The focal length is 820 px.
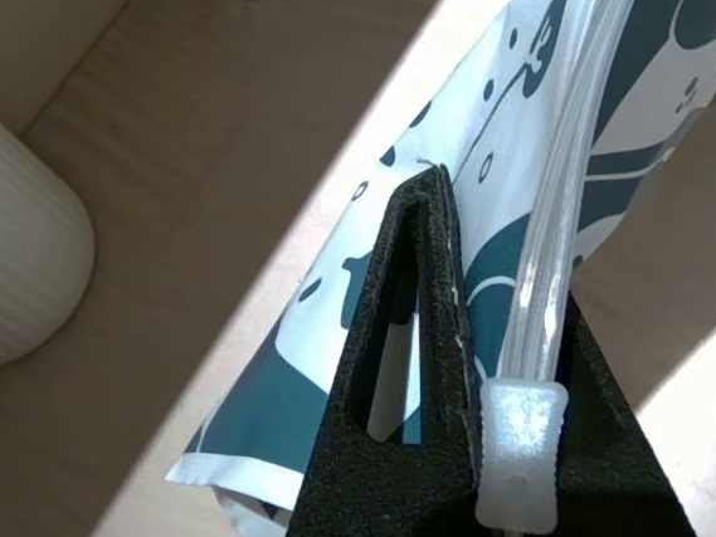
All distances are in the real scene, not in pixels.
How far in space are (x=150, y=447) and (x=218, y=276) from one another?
71 mm

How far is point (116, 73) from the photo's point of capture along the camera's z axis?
1.300ft

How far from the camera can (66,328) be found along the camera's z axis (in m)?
0.344

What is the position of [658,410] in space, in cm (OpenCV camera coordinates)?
(10.1, 4.8, 27.7)

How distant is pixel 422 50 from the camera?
0.359 meters

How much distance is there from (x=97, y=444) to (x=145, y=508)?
0.110ft

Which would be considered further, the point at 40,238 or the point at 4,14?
the point at 4,14

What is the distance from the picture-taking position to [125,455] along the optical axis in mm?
314

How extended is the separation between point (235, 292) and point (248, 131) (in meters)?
0.077

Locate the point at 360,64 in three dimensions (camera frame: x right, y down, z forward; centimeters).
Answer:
(0.1, -9.2, 36.5)

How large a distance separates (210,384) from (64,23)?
0.194 m

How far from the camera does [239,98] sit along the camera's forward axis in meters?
0.372

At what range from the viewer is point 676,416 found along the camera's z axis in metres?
0.275

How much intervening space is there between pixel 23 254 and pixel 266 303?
0.092 meters

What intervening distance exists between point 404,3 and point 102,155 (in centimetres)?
15.6

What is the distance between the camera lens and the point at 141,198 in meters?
0.362

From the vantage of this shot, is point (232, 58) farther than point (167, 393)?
Yes

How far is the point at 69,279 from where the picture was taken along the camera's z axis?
1.098 feet

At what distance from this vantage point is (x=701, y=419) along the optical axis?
10.74 inches

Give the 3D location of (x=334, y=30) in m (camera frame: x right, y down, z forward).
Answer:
(-0.011, -0.111, 0.376)
